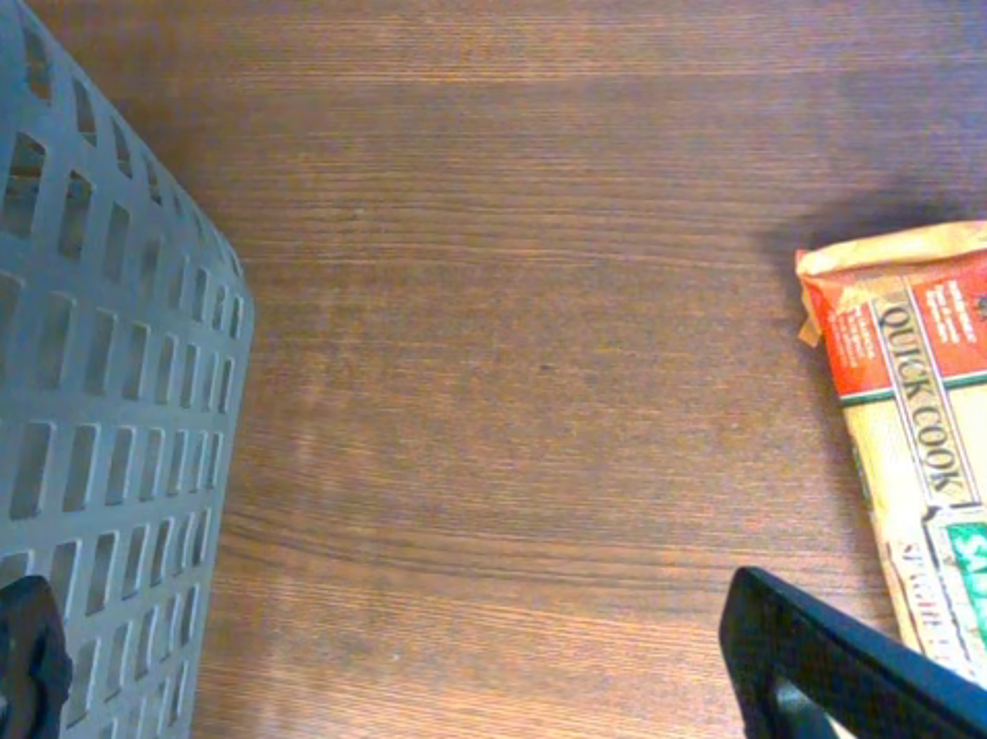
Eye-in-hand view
- Is the grey slotted basket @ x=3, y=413 still farther away than 2 inches along the line the tool tip is pointing? Write 1 for yes and 0 for no.
- 1
- Which way is the grey slotted basket from the fingertips, left or right, and how far in inches?
- Left 4.0 inches
